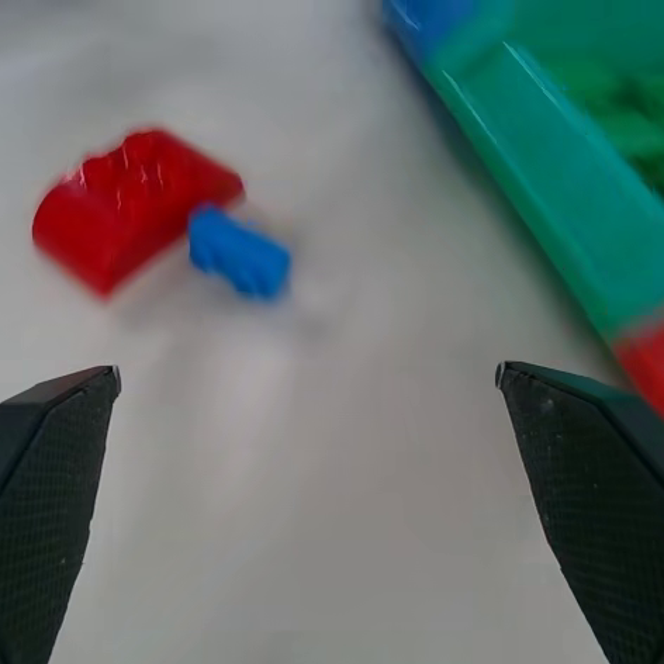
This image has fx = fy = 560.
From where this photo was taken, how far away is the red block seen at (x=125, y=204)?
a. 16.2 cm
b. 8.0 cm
a. 16.2 cm

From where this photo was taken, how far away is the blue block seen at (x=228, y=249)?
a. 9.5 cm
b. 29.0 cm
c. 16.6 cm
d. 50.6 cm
c. 16.6 cm

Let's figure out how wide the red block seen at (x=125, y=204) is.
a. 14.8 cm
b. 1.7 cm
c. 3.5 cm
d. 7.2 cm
c. 3.5 cm

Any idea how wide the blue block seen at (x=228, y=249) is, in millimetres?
17 mm.

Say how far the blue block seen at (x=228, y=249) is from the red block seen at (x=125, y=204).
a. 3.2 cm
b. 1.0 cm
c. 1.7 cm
a. 3.2 cm

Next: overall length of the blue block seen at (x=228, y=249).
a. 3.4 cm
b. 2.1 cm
a. 3.4 cm

